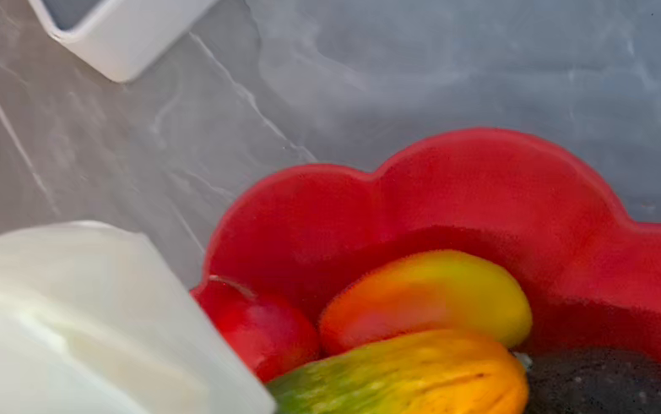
**Question:** What's the range from the camera to the spot at pixel (392, 408) in centimetres?
**Answer:** 19.9cm.

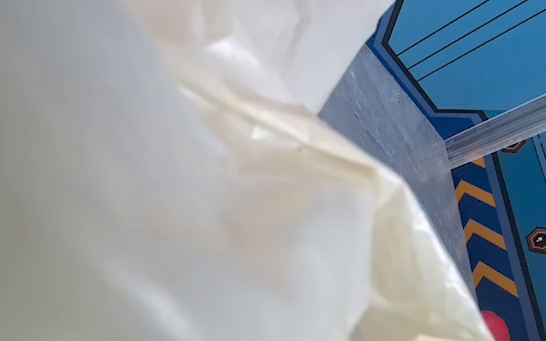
**Question:** What's the range from the camera to the spot at pixel (537, 268) in centimetres?
**Answer:** 75.5cm.

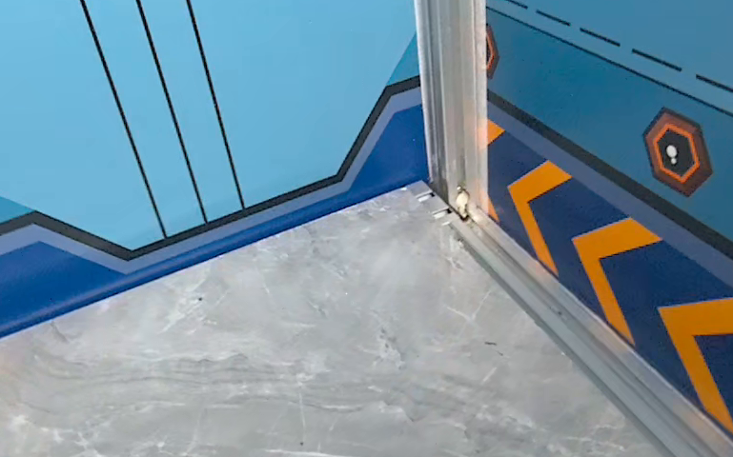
**Question:** What's the range from the camera to the spot at pixel (301, 179) in centimetres?
**Answer:** 57.4cm.

